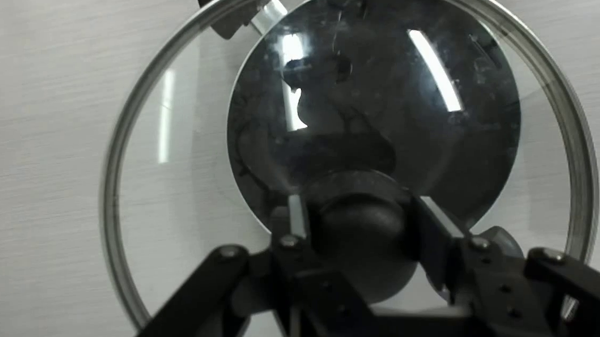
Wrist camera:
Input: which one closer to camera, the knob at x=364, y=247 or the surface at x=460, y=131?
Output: the knob at x=364, y=247
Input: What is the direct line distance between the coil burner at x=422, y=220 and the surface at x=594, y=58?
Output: No coil burner in view, so I can't say.
